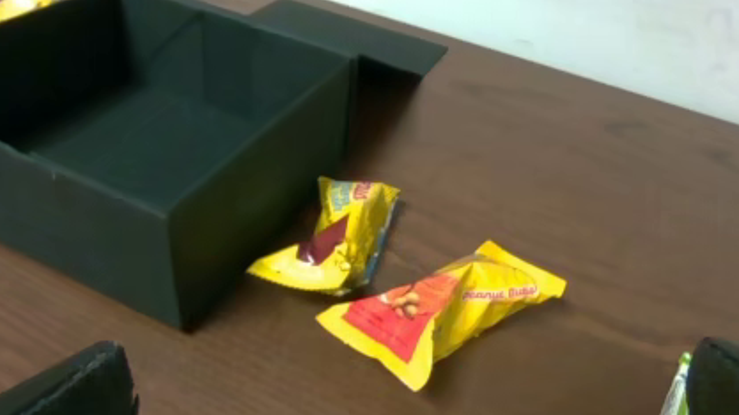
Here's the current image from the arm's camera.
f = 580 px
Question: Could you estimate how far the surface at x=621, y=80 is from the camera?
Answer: 582 millimetres, roughly.

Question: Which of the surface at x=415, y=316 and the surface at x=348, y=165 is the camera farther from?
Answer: The surface at x=348, y=165 is more distant.

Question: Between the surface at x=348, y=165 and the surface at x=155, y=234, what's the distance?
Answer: That's roughly 190 millimetres.

